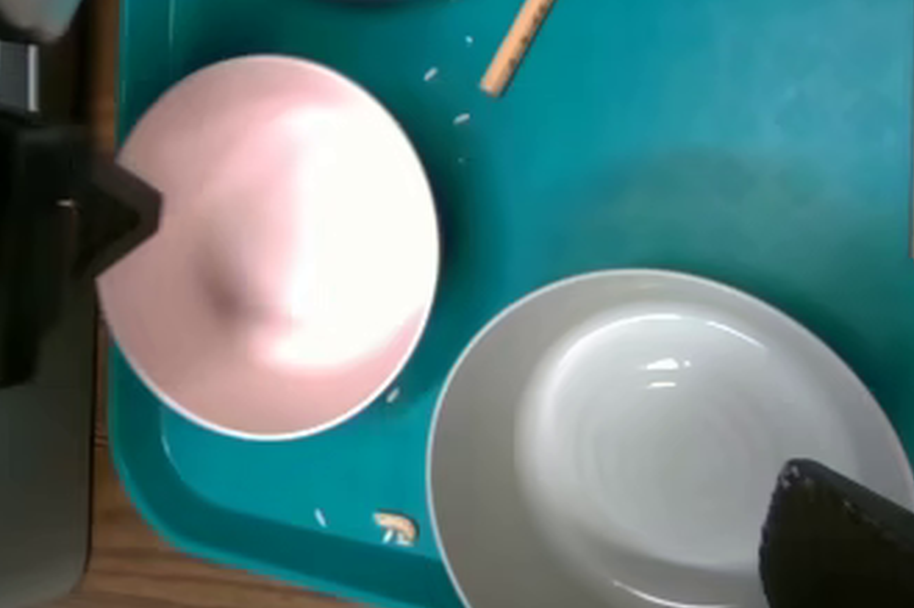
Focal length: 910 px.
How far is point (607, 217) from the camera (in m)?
0.28
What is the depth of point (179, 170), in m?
0.34
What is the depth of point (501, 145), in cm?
29.8
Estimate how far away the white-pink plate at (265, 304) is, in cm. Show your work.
True size ≈ 13.3 cm
Edge pixels: (244, 437), (302, 61)
Apparent size = sqrt((302 - 244)^2 + (437 - 61)^2) = 380 px
Distance = focal length * true size / apparent size = 910 * 13.3 / 380 = 31.9 cm
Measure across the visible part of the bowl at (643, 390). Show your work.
True size ≈ 11.8 cm
Edge pixels: (429, 476), (912, 476)
Apparent size = 912 - 429 = 483 px
